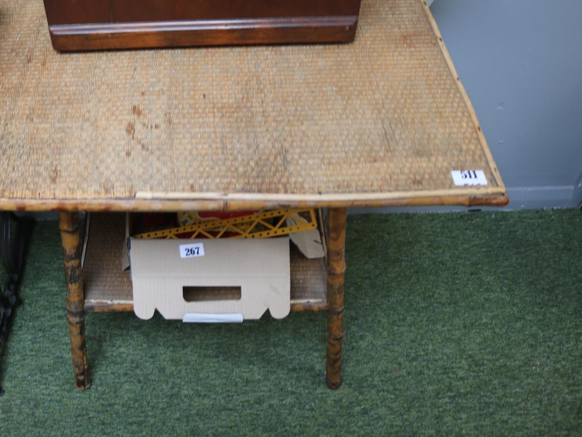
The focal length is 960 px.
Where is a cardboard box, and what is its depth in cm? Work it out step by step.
Pixel: (210, 278)
Endpoints: (131, 278), (289, 279)
Apparent span = sqrt((289 - 131)**2 + (279 - 278)**2) = 158 px
Actual span ~ 24.6 cm
Depth = focal length * actual span / apparent span = 960 * 24.6 / 158 = 149.5 cm
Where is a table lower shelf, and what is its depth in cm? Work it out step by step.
Pixel: (121, 289)
Endpoints: (83, 262), (323, 286)
Apparent span = sqrt((323 - 83)**2 + (286 - 262)**2) = 241 px
Actual span ~ 39.1 cm
Depth = focal length * actual span / apparent span = 960 * 39.1 / 241 = 155.8 cm
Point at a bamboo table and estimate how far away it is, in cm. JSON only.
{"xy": [206, 138], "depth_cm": 124.6}
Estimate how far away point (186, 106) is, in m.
1.29
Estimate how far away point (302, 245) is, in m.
1.57
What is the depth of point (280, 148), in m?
1.23
